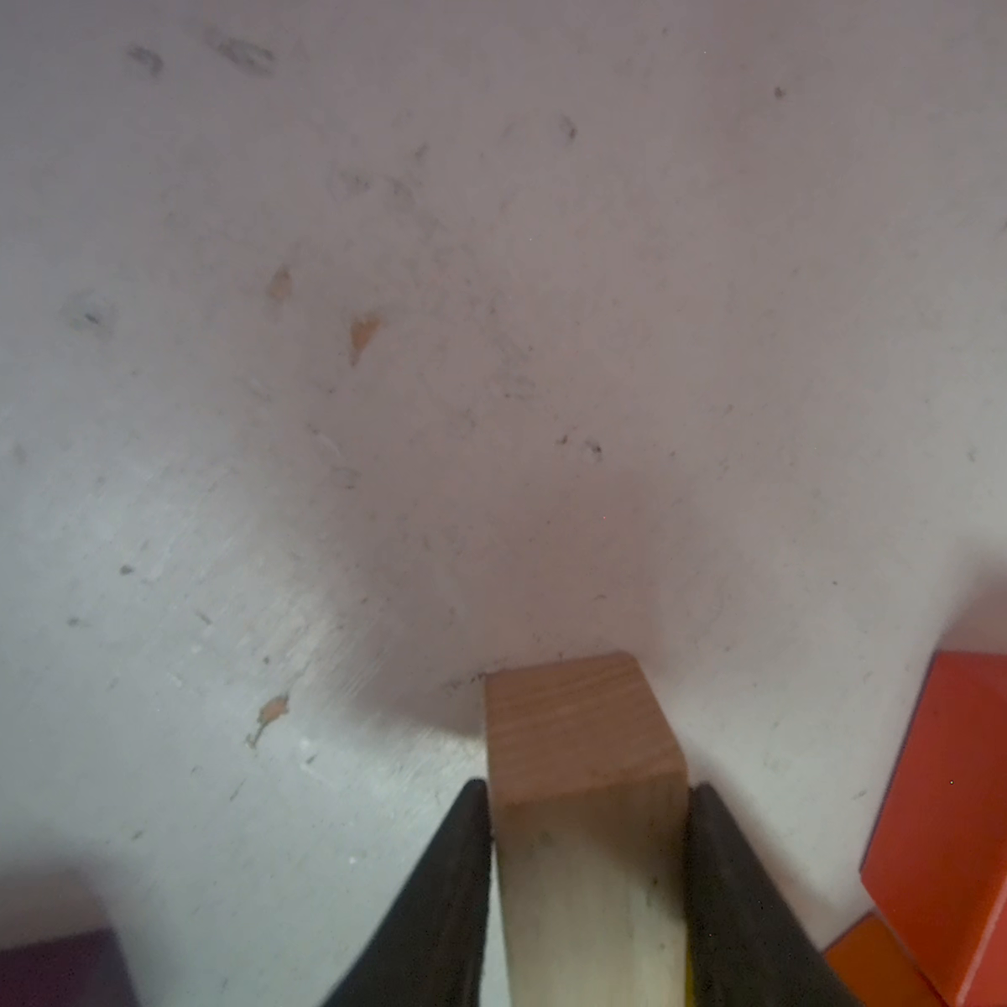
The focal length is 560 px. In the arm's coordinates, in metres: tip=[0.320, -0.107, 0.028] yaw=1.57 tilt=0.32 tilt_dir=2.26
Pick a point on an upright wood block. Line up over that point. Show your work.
Upright wood block: at (582, 740)
Spot straight below the gripper: (580, 813)
Offset right in the image ~ 0.000 m
Offset up in the image ~ 0.016 m
Image right, in the arm's axes = (cos(yaw), sin(yaw)) = (cos(1.57), sin(1.57)) = (0.001, 1.000)
Image up, in the arm's axes = (-sin(yaw), cos(yaw)) = (-1.000, 0.001)
Move = offset right * image right + offset up * image up = 0.000 * (0.001, 1.000) + 0.016 * (-1.000, 0.001) = (-0.016, 0.000) m
New position = tip + move = (0.320, -0.107) + (-0.016, 0.000) = (0.304, -0.107) m
Distance to move = sqrt((-0.016)**2 + 0.000**2) = 0.016 m
Already lined up (within 0.02 m)? 0.016 < 0.02, so yes
